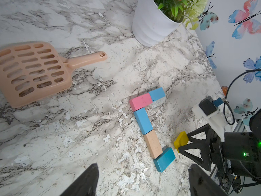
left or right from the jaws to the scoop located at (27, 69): Left.
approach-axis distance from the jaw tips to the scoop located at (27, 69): 13cm.
